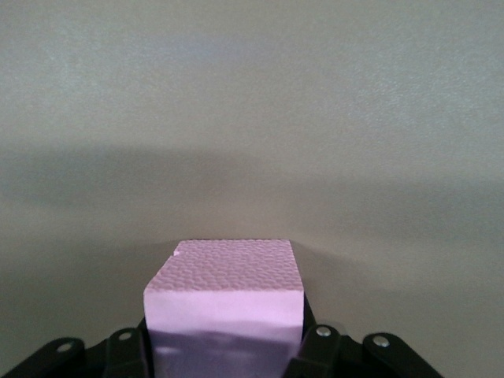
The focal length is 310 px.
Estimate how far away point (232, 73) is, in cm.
15.4
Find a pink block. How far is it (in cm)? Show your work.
Position in the image: (223, 303)
Edge pixels: (145, 309), (302, 309)
Apparent size = 302 − 145 = 157 px
Physical size ≈ 6.1 cm
Distance from the camera = focal length × physical size ÷ apparent size = 310 × 6.1 ÷ 157 = 12.0 cm
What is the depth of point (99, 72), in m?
0.154
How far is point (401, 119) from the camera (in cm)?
15.5
